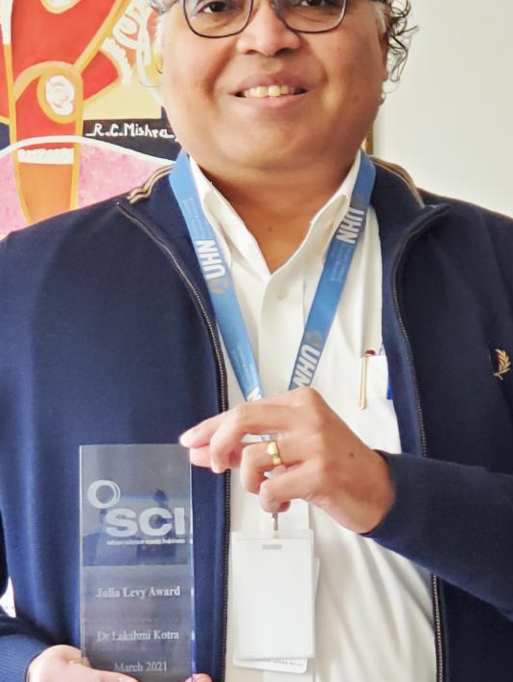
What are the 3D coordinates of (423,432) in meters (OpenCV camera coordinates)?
(0.17, 0.09, 1.30)

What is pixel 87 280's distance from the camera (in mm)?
1396

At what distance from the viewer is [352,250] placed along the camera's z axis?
4.72ft

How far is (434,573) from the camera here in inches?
47.7

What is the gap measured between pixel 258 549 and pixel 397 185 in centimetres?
50

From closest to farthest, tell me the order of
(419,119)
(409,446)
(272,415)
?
(272,415) → (409,446) → (419,119)

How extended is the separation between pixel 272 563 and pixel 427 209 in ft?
1.52

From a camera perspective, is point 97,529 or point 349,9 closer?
point 97,529

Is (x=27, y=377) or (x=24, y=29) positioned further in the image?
(x=24, y=29)

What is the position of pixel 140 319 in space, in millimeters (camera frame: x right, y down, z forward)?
(-123, -23, 1364)

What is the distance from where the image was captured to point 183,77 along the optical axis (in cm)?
143

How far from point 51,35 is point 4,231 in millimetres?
402

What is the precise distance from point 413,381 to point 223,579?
0.28 metres

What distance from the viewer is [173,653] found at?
45.6 inches

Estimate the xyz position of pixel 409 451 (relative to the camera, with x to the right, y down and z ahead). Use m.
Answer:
(0.16, 0.11, 1.31)

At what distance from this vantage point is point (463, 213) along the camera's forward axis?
1.49 meters

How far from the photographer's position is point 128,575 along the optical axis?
3.79 ft

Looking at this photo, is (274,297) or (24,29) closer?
(274,297)

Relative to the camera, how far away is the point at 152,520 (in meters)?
1.16

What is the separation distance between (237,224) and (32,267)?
9.1 inches

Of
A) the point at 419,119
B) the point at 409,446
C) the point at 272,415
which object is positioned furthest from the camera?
the point at 419,119

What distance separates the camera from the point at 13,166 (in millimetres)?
2587

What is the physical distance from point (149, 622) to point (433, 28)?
169 centimetres
